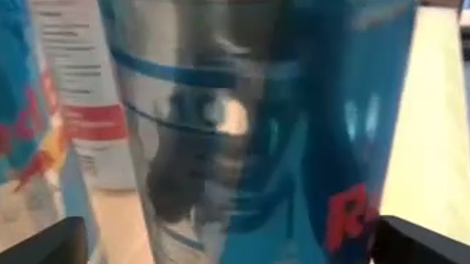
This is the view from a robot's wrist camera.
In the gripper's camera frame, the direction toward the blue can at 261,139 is up.
